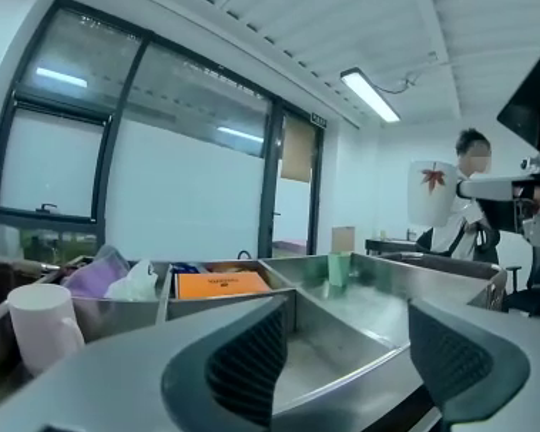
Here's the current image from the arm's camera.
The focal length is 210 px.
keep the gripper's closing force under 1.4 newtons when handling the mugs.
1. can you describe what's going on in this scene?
the view looks out over a metal bin split into compartments, with an orange box, some plastic bags and a pale mug on the left side. a white mug with a red leaf on it is up in the air on the right, next to a robot arm. behind that there's a person in a white room with big dark-framed windows.
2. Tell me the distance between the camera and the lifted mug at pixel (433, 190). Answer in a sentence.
The camera is 0.2 meters from the lifted mug at pixel (433, 190).
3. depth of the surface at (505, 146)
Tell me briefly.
I'd say 1.7 meters.
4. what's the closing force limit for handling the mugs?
1.4 newtons
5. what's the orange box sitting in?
a metal bin compartment
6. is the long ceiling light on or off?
the ceiling light is on.
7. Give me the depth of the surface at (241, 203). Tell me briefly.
The camera is 2.6 meters from the surface at (241, 203).
